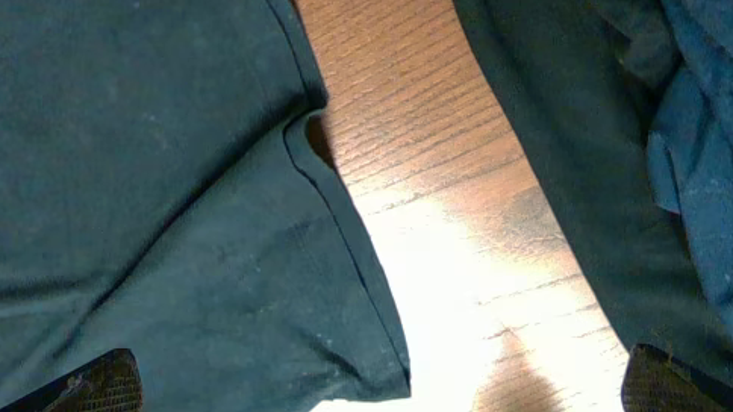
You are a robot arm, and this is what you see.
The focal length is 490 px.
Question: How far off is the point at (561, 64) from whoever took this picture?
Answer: 220 mm

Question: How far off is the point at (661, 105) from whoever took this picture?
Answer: 197 mm

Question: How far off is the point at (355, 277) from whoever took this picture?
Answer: 270 mm

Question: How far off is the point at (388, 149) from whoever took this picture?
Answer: 248 mm

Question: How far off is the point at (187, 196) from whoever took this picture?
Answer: 268 mm

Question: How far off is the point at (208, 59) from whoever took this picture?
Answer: 245 mm

